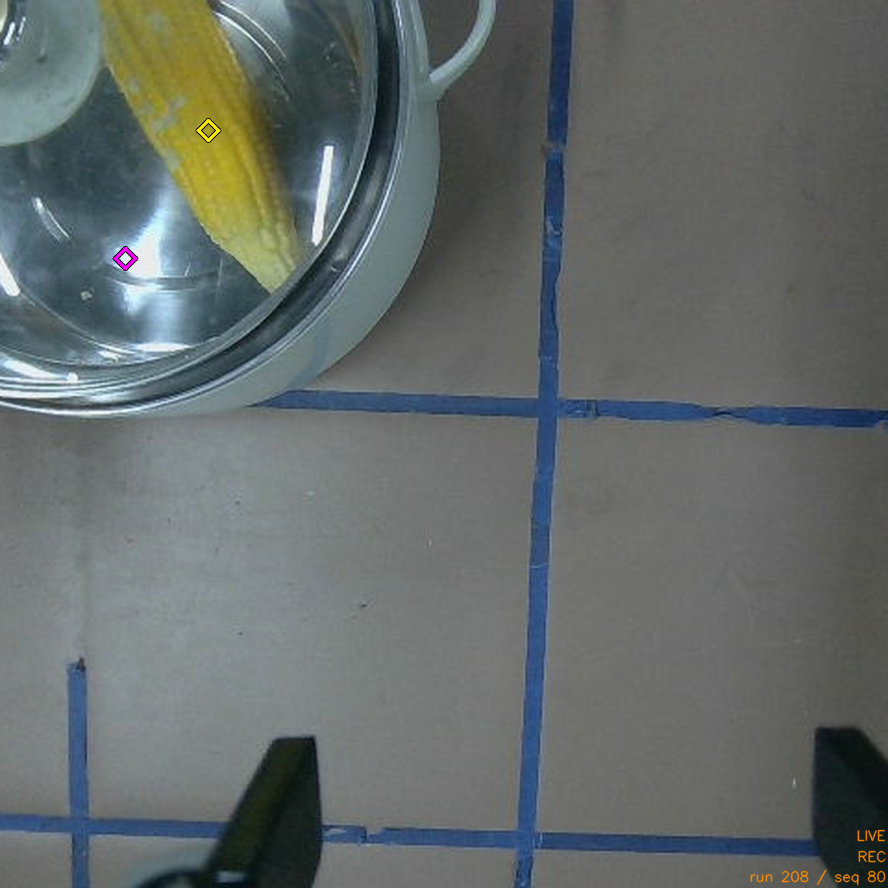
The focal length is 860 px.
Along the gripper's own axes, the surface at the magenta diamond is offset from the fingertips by 0.186 m left, 0.117 m up and 0.254 m forward.
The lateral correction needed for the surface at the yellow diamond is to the left.
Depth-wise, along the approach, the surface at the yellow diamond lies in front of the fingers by 0.200 m.
